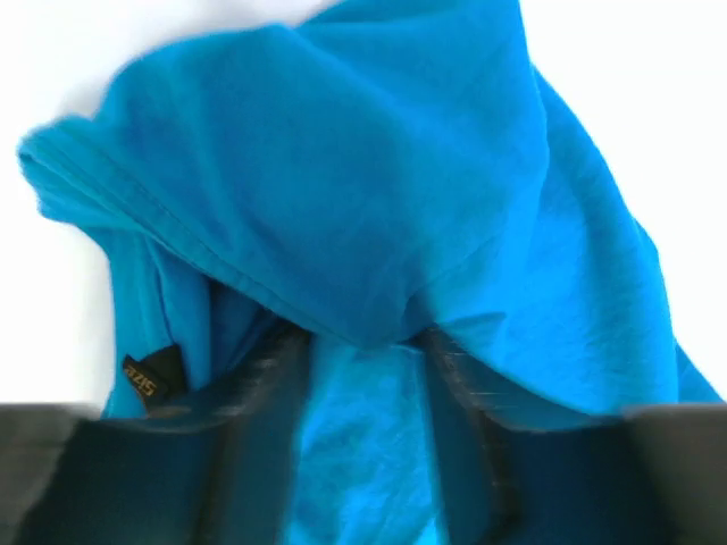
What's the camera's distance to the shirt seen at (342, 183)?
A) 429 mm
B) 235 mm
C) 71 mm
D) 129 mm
D

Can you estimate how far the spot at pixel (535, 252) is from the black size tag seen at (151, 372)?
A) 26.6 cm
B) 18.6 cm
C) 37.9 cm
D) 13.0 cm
D

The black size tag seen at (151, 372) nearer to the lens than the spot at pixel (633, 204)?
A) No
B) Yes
B

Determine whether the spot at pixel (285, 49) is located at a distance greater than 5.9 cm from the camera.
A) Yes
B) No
A

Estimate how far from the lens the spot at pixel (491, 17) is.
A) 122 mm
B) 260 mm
A

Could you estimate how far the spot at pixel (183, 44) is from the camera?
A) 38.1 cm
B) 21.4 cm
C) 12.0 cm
C

